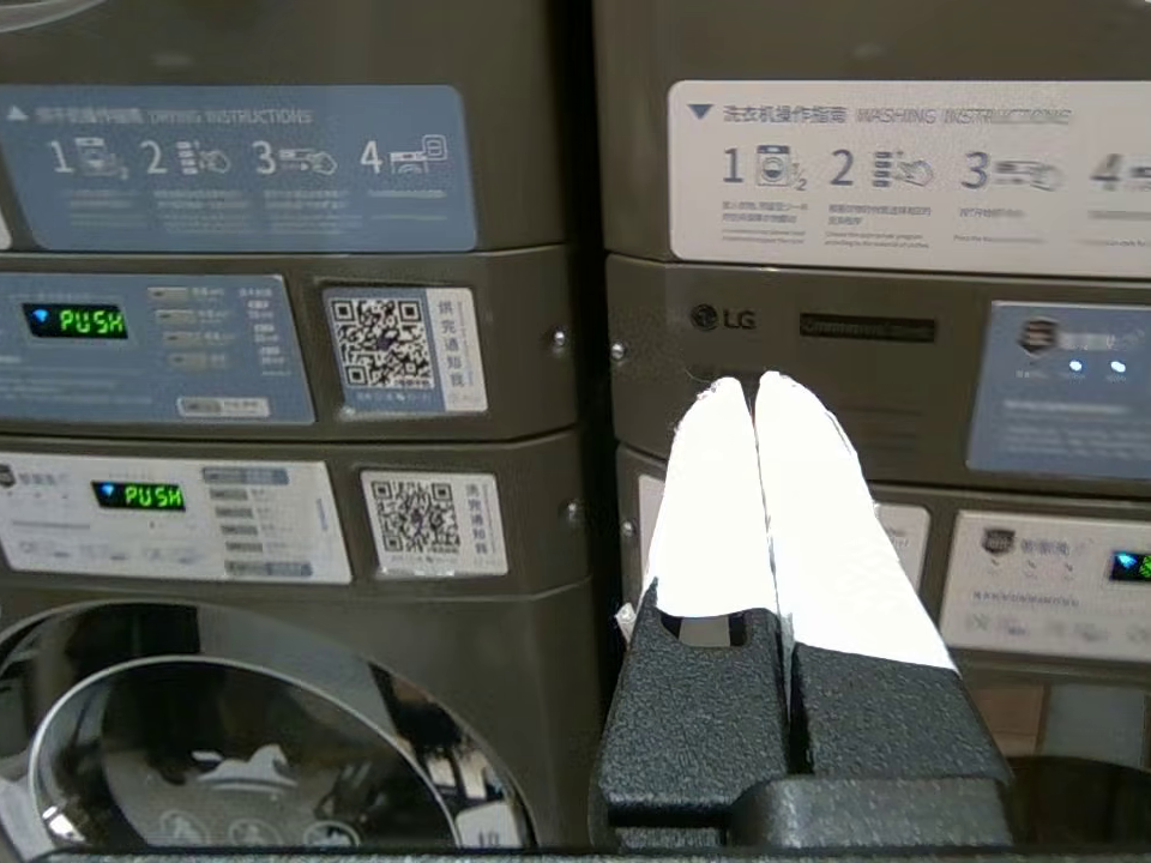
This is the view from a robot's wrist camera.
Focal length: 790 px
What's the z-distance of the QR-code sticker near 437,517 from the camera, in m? 0.576 metres.
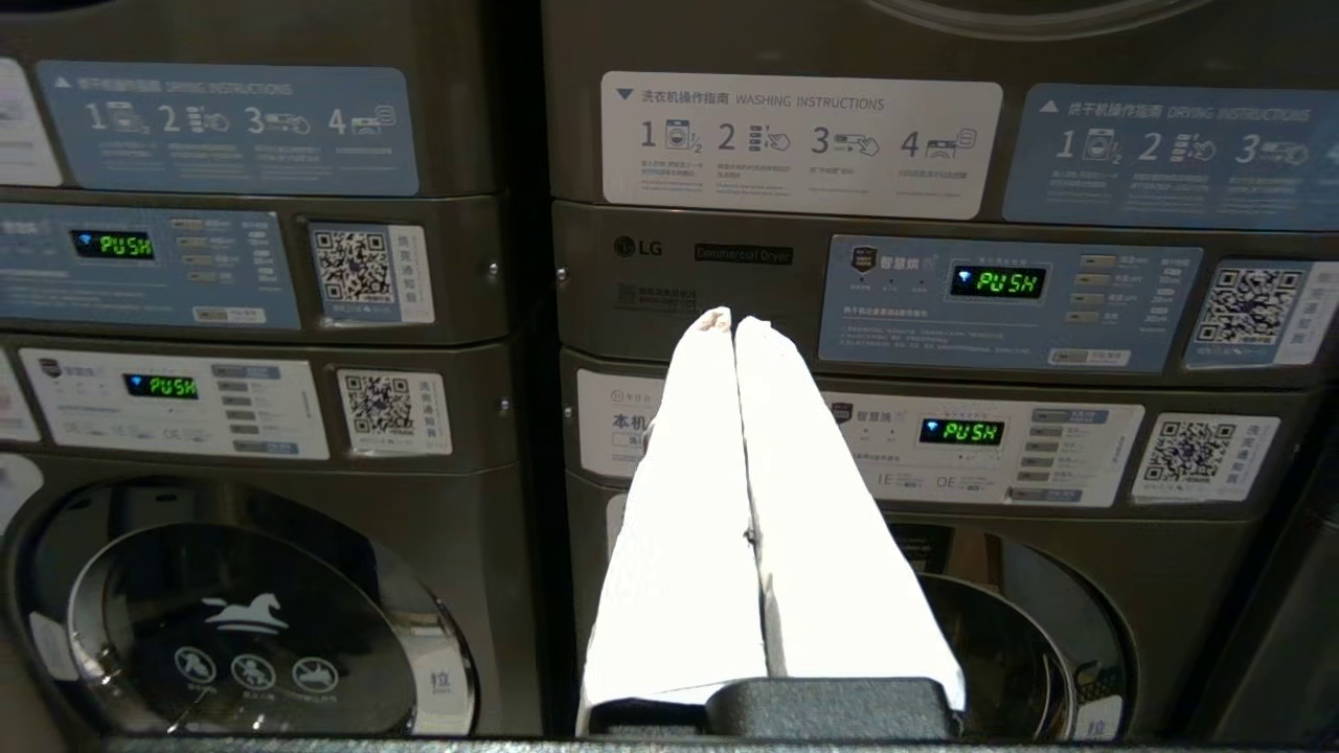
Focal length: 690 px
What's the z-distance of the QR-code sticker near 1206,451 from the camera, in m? 0.597 metres.
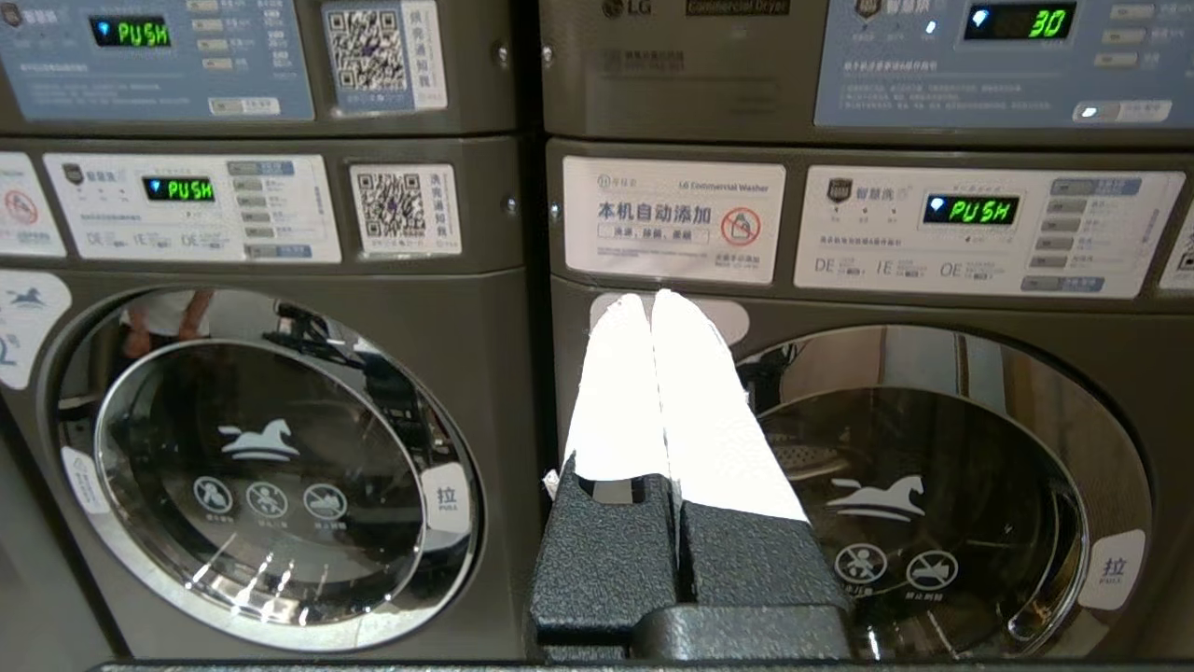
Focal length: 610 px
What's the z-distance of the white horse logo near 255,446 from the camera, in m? 0.732 metres.
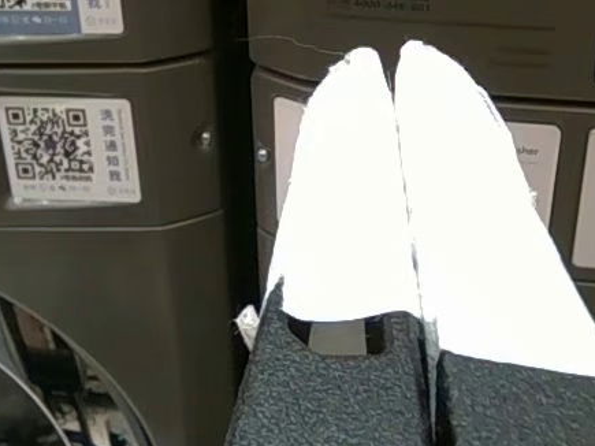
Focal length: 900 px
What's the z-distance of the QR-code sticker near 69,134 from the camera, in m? 0.653 metres.
